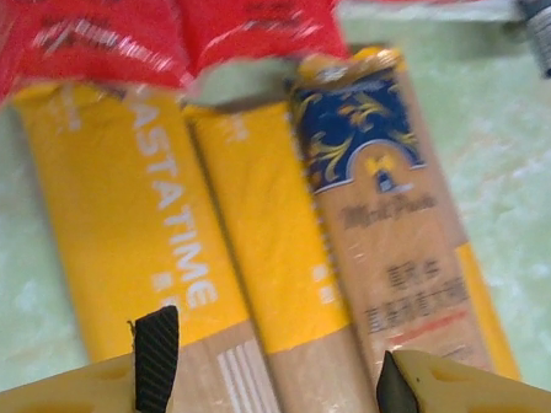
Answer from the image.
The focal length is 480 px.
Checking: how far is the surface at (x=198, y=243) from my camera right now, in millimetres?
257mm
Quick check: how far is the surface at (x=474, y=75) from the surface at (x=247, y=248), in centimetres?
26.4cm
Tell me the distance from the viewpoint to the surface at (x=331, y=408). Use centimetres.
26.7cm
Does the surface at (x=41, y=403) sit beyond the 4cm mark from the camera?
yep
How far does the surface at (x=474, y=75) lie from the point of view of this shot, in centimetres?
40.7cm
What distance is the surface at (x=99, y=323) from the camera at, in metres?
0.234m
